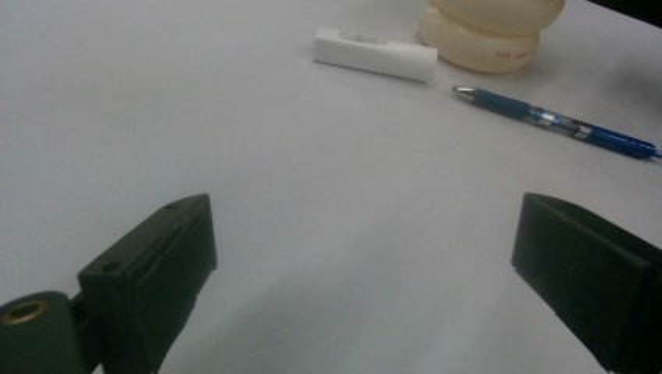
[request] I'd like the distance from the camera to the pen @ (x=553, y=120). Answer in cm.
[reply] 23.5
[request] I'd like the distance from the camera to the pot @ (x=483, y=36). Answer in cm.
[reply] 25.6
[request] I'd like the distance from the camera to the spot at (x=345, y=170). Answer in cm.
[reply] 18.4
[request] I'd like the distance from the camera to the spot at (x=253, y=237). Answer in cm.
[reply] 14.8
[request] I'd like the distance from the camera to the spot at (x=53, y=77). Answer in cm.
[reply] 19.7
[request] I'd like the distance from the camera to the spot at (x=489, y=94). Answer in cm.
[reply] 24.1
